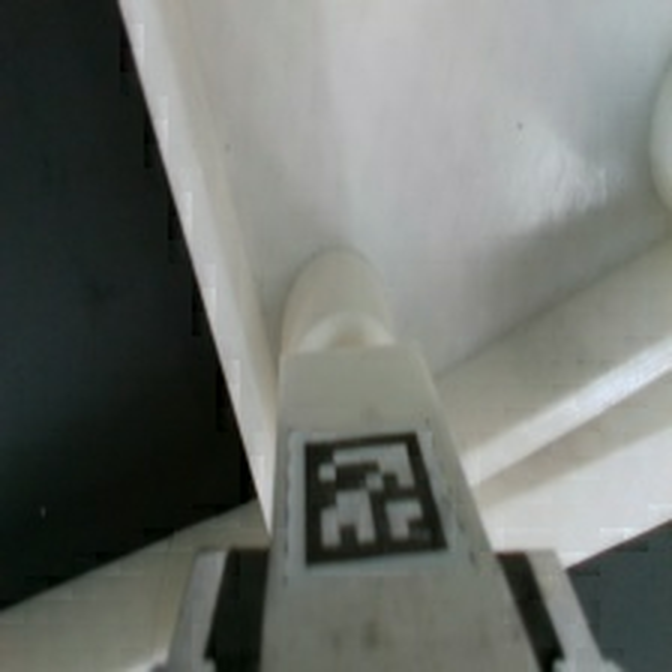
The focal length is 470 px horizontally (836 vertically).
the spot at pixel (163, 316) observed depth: 0.139 meters.
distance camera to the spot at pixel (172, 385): 0.145 meters.
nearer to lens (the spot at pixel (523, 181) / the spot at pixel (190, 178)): The spot at pixel (190, 178).
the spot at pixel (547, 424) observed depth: 0.135 meters.
